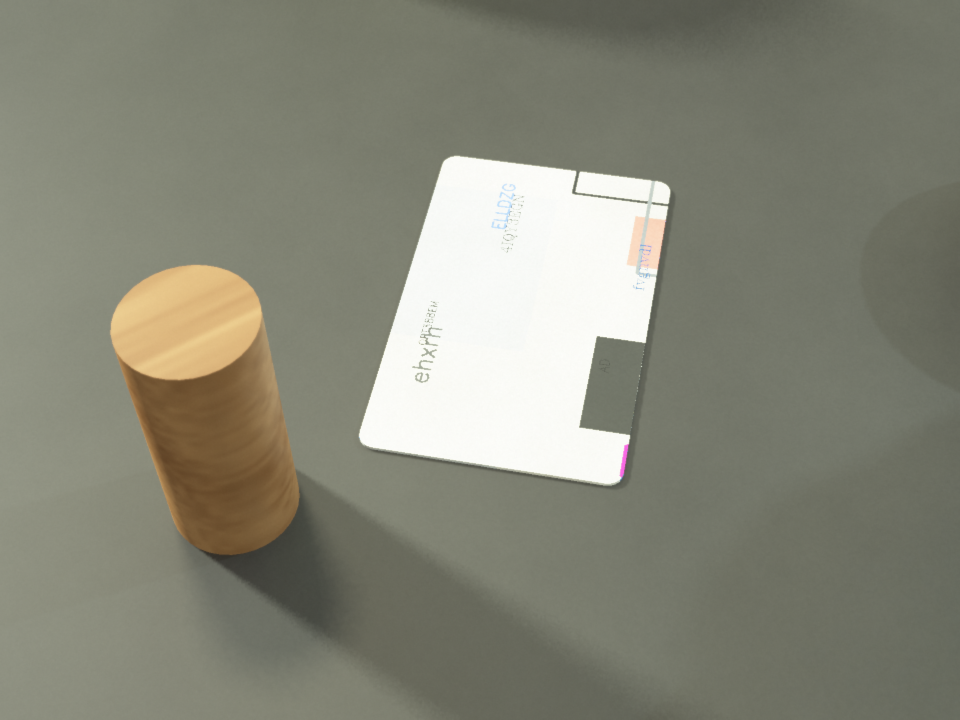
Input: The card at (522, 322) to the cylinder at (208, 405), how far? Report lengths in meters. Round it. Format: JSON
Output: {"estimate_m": 0.09}
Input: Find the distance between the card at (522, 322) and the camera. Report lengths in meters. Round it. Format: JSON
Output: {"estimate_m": 0.31}
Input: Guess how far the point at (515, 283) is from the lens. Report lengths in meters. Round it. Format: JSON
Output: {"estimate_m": 0.32}
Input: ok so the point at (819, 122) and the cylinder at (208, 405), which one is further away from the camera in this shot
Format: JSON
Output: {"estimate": "point at (819, 122)"}
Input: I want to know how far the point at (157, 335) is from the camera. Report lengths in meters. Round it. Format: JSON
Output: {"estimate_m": 0.24}
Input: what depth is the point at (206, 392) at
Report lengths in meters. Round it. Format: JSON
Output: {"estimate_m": 0.24}
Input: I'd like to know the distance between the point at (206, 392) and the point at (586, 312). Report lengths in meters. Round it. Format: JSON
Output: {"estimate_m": 0.10}
